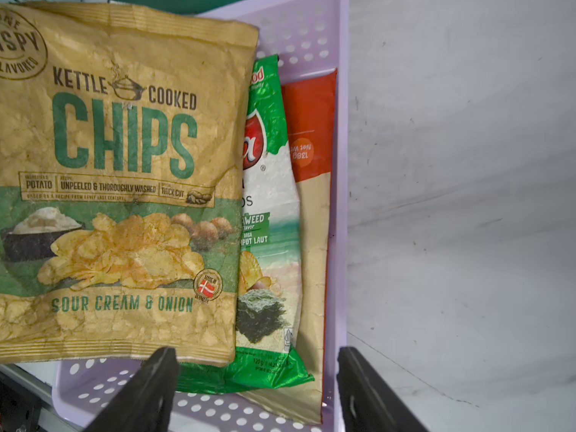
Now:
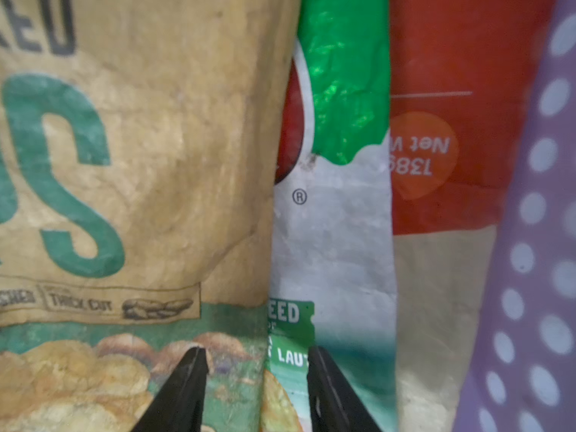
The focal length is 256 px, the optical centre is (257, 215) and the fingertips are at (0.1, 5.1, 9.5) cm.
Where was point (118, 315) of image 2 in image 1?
[184, 200]
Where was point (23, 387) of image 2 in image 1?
[139, 235]
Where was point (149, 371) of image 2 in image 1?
[190, 235]
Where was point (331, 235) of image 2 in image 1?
[273, 181]
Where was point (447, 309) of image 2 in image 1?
[318, 206]
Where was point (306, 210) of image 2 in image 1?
[265, 172]
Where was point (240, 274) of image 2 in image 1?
[229, 183]
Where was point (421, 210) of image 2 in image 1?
[305, 171]
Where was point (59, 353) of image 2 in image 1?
[156, 219]
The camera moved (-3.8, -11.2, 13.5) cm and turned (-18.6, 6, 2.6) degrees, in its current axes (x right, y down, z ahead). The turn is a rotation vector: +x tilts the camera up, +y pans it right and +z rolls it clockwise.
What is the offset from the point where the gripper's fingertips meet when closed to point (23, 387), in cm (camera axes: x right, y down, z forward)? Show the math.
In image 1: (139, 235)
Lens distortion: small
Corrected for the turn = (139, 235) rotated by (18.6, -6, -2.6) degrees = (100, 156)
Parallax in y = 156 - 387 = -231 px
Pixels from centre = 156 - 215 = -59 px
Depth = (focal length * move down - pixels from centre * move ahead) / parallax = (256 * (-11.2) - (-59) * 13.5) / (-231) = (-2867.2 - (-796.5)) / (-231) = -2070.7 / (-231) = 9.0 cm
Right of the camera ≈ -8.2 cm
Down from the camera ≈ 5.6 cm
Offset = (right, down, depth) - fingertips = (-8.2, 5.6, 9.0) - (0.1, 5.1, 9.5) = (-8.3, 0.5, -0.5) cm
Between the fingers? no
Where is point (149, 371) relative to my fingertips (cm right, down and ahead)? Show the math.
In image 1: (190, 235)
Lens distortion: small
Corrected for the turn = (190, 235) rotated by (18.6, -6, -2.6) degrees = (157, 154)
Parallax in y = 154 - 371 = -217 px
Pixels from centre = 154 - 215 = -61 px
Depth = (focal length * move down - pixels from centre * move ahead) / parallax = (256 * (-11.2) - (-61) * 13.5) / (-217) = (-2867.2 - (-823.5)) / (-217) = -2043.7 / (-217) = 9.4 cm
Right of the camera ≈ -4.0 cm
Down from the camera ≈ 5.4 cm
Offset = (right, down, depth) - fingertips = (-4.0, 5.4, 9.4) - (0.1, 5.1, 9.5) = (-4.1, 0.3, -0.1) cm
Between the fingers? maybe
